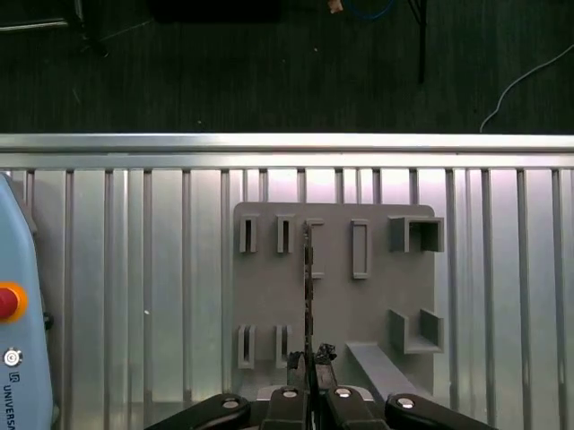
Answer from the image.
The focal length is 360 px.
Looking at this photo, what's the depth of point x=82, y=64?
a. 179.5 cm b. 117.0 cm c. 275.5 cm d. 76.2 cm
b. 117.0 cm
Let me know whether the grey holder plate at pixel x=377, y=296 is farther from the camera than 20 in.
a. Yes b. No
b. No
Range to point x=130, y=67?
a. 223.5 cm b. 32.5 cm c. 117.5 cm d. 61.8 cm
c. 117.5 cm
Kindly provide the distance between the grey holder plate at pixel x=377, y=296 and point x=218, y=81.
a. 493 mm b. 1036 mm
b. 1036 mm
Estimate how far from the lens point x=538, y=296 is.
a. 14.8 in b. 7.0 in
a. 14.8 in
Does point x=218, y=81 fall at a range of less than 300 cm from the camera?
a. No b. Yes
b. Yes
